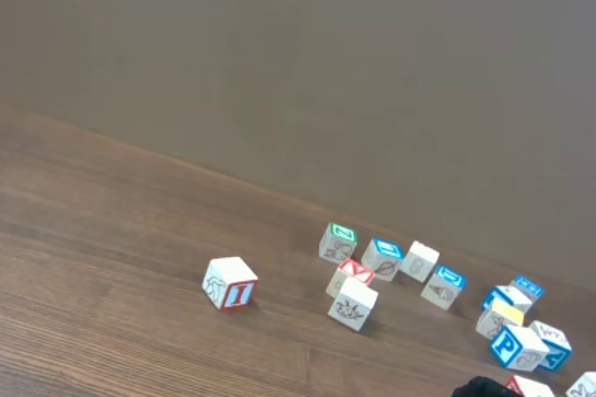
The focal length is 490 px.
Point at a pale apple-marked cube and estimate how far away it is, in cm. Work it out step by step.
Location: (354, 303)
Edges: (343, 324), (362, 285)
Apparent span = sqrt((362 - 343)^2 + (324 - 285)^2) = 43 px
Real span ≈ 3.8 cm
Distance from the camera = focal length * real span / apparent span = 490 * 3.8 / 43 = 43.3 cm
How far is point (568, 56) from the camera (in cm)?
52.4
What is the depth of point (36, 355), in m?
0.300
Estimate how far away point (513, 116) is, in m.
0.560
